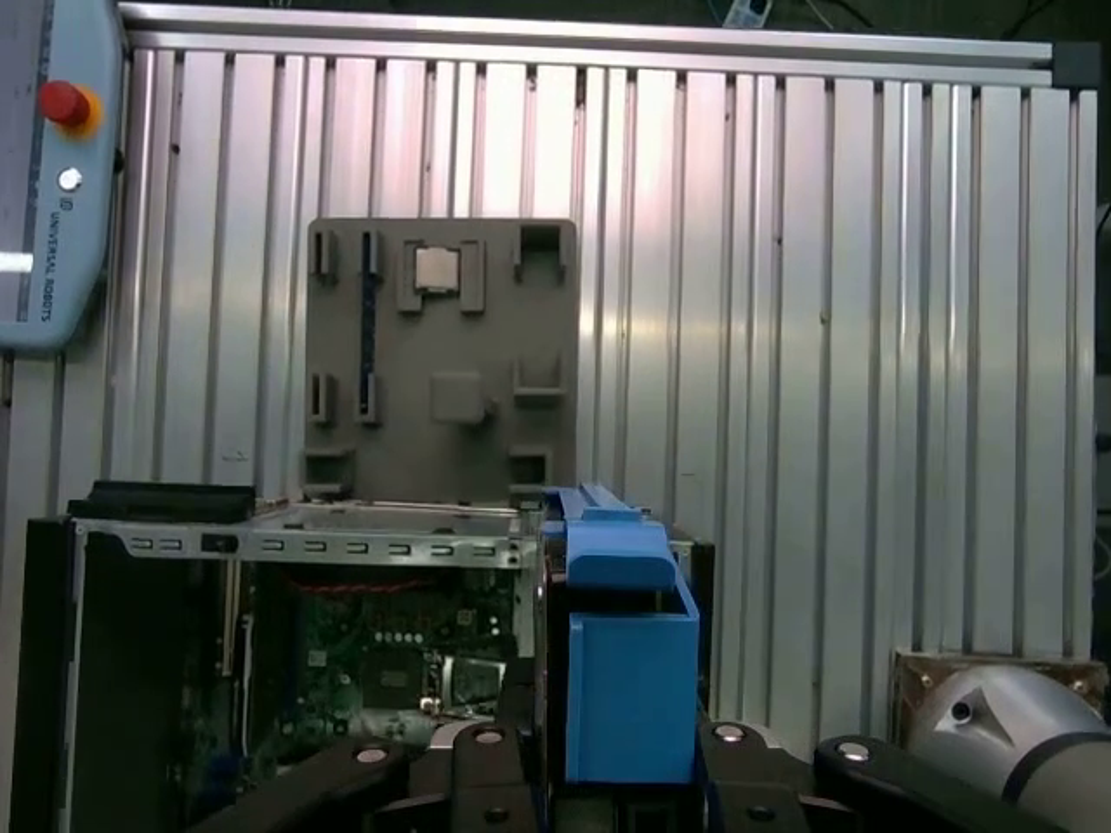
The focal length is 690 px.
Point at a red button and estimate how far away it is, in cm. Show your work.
Location: (63, 103)
Opposite edges: (49, 120), (79, 89)
Size in the image = √((79 − 49)² + (120 − 89)²) = 43 px
Physical size ≈ 3.0 cm
Depth = focal length × physical size / size in the image = 690 × 3.0 / 43 = 48.1 cm
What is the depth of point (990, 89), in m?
0.55
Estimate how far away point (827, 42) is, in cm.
54.8
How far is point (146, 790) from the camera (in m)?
0.46
